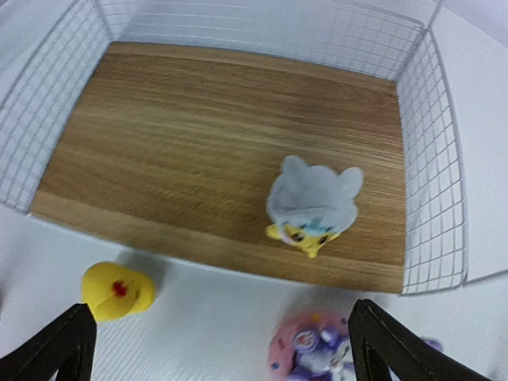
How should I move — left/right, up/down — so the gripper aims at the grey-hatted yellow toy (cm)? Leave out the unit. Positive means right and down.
4.3, -1.3
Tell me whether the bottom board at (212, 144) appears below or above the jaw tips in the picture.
above
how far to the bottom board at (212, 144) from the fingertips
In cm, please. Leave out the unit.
15.0
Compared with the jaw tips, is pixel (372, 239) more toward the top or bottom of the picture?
top
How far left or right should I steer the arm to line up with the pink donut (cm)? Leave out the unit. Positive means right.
3.6
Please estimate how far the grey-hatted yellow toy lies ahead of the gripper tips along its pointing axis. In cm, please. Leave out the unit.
5.7
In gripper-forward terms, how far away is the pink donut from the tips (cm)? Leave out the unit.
3.3
